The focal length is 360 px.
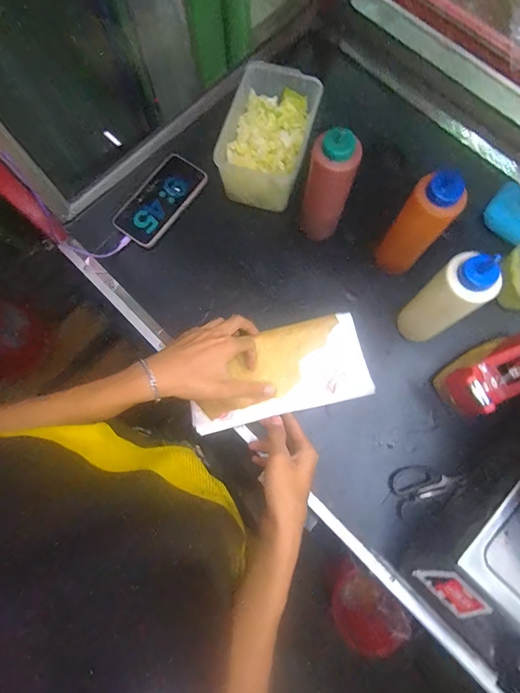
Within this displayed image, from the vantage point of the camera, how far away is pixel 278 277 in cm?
62.4

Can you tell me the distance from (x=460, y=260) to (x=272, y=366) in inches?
10.76

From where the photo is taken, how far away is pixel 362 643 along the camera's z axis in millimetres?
1063

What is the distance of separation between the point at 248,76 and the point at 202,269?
1.016 ft

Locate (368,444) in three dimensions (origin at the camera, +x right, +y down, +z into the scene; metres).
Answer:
(0.159, 0.143, 0.521)

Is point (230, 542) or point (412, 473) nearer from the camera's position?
point (230, 542)

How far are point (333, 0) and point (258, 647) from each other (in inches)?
39.26

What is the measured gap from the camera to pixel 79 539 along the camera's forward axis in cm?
28.7

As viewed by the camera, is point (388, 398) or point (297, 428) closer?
point (297, 428)

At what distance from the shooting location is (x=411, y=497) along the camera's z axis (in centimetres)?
49.5

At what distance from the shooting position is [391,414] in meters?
0.531

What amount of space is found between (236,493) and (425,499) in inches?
11.45

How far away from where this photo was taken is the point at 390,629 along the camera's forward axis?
1064mm

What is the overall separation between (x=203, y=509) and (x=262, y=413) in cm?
17.8

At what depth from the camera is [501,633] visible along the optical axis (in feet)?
1.292

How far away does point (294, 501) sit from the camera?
0.409 m

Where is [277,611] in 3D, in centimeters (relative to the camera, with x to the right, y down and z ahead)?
(1.8, 27.2, 36.6)

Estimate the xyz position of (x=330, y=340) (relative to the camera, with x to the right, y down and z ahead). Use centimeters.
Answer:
(10.8, -0.9, 54.8)

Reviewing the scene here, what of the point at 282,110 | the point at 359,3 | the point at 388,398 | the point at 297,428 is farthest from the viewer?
the point at 359,3

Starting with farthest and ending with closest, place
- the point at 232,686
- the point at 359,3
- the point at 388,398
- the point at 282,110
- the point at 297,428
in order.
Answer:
the point at 359,3 → the point at 282,110 → the point at 388,398 → the point at 297,428 → the point at 232,686

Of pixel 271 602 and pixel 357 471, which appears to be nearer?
pixel 271 602

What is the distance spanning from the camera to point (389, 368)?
55.6cm

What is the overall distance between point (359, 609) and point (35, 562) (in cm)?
115.7
